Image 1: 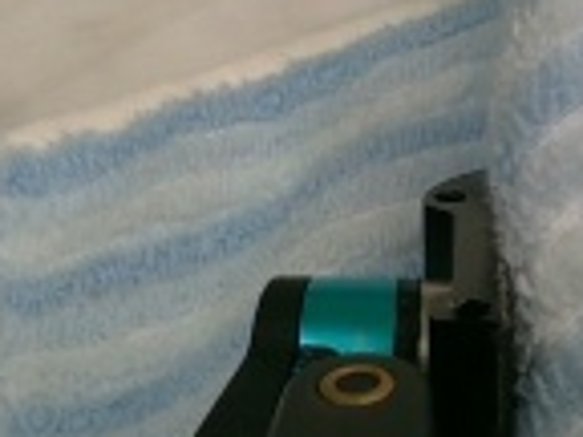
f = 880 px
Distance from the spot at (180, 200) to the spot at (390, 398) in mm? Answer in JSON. {"result_mm": 59}
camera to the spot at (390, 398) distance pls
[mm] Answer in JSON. {"result_mm": 68}
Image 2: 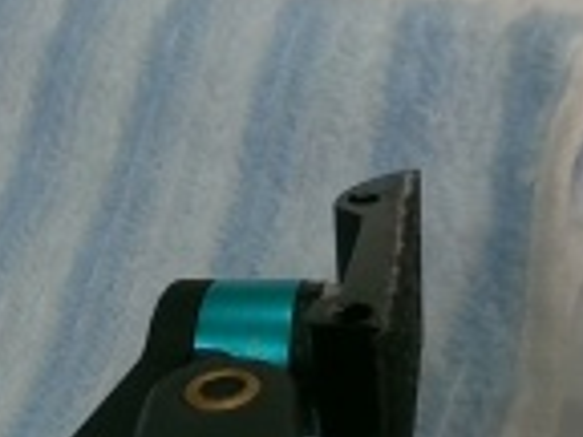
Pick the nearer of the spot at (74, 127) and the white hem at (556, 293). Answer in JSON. {"result": "white hem at (556, 293)"}
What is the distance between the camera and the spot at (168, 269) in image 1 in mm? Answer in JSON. {"result_mm": 113}
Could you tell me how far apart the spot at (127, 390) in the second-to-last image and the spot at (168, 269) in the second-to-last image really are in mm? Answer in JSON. {"result_mm": 16}
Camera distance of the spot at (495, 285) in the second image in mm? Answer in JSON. {"result_mm": 123}
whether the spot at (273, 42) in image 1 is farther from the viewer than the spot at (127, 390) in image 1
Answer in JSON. {"result": true}
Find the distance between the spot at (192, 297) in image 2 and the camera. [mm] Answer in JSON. {"result_mm": 85}
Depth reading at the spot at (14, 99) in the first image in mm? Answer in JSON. {"result_mm": 151}
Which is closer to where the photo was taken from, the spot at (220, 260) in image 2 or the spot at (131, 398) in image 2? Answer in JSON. {"result": "spot at (131, 398) in image 2"}
